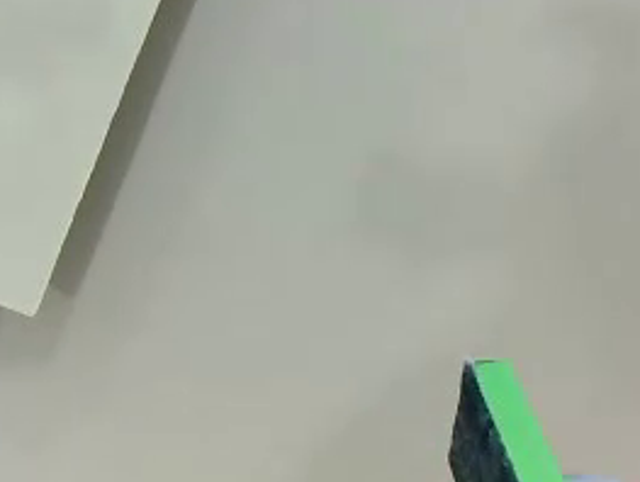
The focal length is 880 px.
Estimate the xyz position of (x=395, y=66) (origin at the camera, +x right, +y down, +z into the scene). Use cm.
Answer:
(3.9, -8.7, 43.8)

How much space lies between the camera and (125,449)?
15.96 inches

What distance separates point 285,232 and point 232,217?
0.027 metres

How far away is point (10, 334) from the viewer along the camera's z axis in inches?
15.89

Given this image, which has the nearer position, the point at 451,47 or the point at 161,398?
the point at 161,398

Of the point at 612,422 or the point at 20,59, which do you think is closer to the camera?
the point at 20,59

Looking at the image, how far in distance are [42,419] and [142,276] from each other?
0.279ft

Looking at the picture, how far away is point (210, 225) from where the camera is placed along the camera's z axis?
1.375 feet

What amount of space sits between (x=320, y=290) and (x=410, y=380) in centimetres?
6.2

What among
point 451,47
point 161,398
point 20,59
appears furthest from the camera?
point 451,47

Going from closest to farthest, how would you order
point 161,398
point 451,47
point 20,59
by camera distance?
point 20,59 → point 161,398 → point 451,47

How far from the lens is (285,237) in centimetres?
42.3

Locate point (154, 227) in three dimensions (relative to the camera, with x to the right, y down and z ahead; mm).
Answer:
(-79, -6, 416)

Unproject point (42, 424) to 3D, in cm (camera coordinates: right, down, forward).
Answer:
(-13.1, 9.0, 40.2)

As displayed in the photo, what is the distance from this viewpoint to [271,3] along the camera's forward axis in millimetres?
433

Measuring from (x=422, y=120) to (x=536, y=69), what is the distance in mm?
70

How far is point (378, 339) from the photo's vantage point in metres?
0.424

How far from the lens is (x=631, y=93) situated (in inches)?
17.81

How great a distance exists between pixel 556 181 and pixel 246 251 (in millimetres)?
162

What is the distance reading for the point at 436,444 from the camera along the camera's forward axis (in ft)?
1.384

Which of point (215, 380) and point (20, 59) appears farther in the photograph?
point (215, 380)

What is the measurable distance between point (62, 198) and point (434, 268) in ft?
0.593

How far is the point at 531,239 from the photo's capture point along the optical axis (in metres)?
0.437
